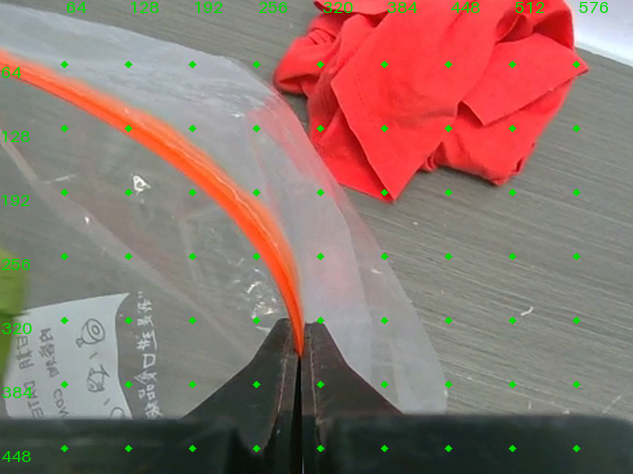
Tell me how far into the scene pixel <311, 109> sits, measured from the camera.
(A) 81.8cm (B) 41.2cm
(B)
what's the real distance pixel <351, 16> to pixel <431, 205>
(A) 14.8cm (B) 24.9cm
(A)
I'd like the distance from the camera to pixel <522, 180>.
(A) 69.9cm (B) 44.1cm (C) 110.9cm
(B)
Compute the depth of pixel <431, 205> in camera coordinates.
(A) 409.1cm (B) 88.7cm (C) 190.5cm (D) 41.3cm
(D)
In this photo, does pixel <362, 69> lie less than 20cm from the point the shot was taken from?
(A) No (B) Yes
(A)
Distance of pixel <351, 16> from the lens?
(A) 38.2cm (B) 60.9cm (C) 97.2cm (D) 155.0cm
(A)
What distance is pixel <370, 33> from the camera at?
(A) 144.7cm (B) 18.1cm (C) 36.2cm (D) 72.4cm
(C)
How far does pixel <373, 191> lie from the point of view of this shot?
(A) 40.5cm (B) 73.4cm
(A)
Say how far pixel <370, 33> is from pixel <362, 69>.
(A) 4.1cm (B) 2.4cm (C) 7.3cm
(B)
